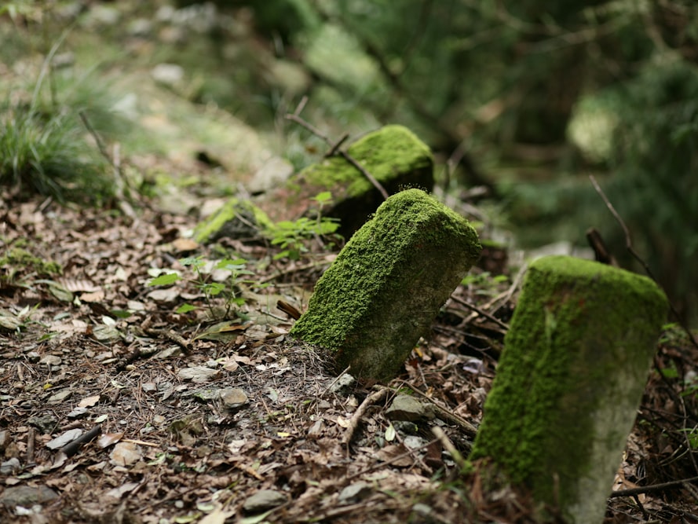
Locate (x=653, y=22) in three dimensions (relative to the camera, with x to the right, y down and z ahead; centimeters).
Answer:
(323, -254, 560)

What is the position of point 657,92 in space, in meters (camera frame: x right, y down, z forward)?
(3.53, -1.94, 6.05)

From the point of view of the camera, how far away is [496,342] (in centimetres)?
291

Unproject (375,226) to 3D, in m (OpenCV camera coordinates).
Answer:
(0.11, -0.15, 2.15)

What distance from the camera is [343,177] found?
3.38 meters

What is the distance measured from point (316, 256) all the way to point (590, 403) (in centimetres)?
190

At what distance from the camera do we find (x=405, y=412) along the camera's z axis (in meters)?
2.00

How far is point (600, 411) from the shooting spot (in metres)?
1.46

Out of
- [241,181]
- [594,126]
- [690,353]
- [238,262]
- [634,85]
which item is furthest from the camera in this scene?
[594,126]

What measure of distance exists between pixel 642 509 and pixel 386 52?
7.61 m

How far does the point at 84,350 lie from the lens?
2368 mm

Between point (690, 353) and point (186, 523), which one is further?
point (690, 353)

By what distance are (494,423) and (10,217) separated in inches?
123

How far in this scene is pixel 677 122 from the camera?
545 cm

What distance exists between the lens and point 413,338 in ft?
7.06

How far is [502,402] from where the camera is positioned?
158cm

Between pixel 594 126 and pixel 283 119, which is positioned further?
pixel 594 126

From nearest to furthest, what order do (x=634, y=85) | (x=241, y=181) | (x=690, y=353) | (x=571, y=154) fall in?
1. (x=690, y=353)
2. (x=241, y=181)
3. (x=634, y=85)
4. (x=571, y=154)

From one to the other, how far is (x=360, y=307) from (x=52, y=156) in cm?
274

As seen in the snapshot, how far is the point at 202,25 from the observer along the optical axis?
744cm

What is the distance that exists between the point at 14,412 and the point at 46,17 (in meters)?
4.09

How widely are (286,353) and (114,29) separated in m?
6.94

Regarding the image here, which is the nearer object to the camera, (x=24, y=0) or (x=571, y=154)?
(x=24, y=0)
